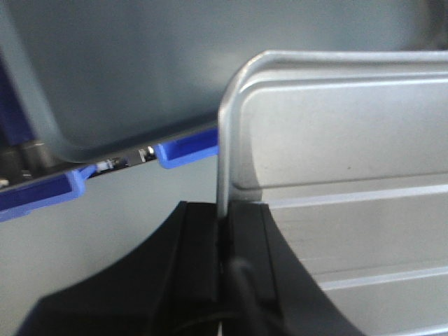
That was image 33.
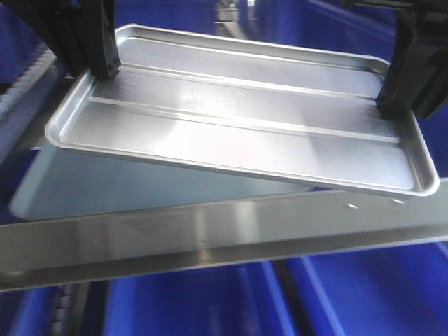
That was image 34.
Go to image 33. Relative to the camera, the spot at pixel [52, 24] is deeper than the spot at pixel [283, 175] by 14.0cm.
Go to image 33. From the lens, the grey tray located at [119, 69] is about 29.1cm away.
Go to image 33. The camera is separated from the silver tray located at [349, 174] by 15.1cm.
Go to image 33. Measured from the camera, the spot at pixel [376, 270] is 17.8cm away.
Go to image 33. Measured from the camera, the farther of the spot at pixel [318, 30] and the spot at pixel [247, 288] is the spot at pixel [318, 30].
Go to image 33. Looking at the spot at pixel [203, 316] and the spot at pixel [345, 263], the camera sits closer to the spot at pixel [203, 316].
